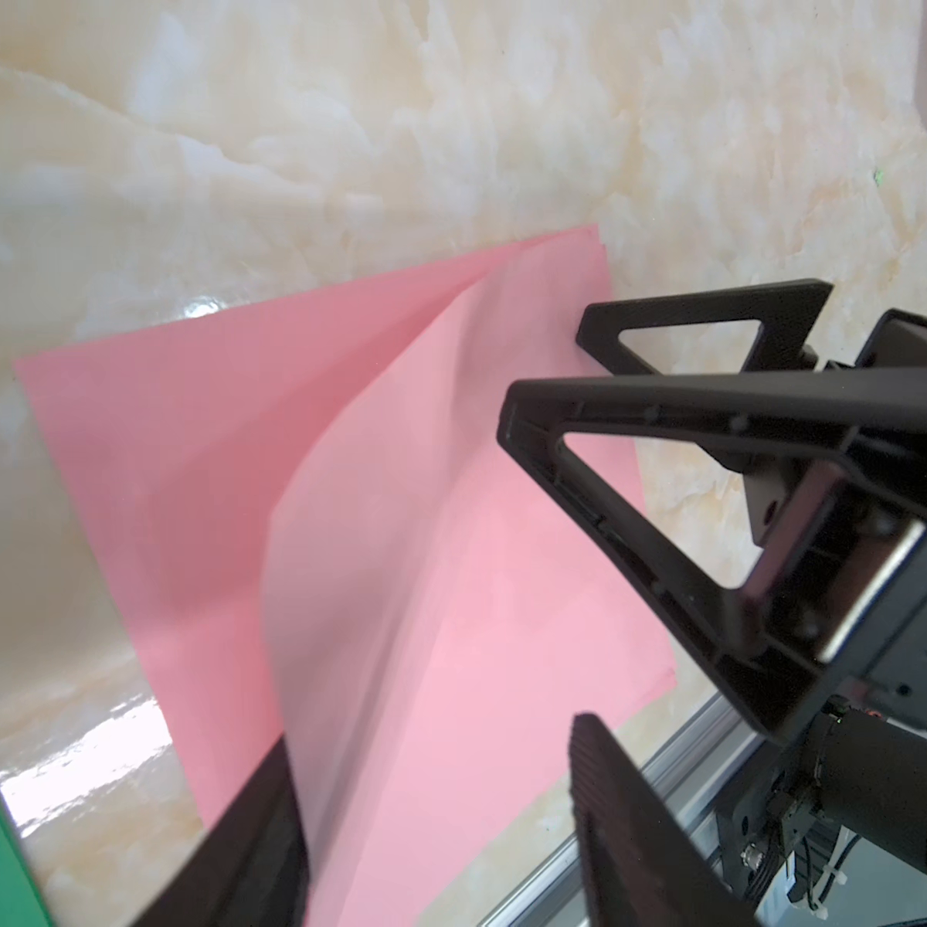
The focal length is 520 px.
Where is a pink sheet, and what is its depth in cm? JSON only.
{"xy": [433, 623], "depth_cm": 17.3}
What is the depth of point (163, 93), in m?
0.125
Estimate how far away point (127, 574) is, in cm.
12.7
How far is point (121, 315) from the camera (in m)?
0.123
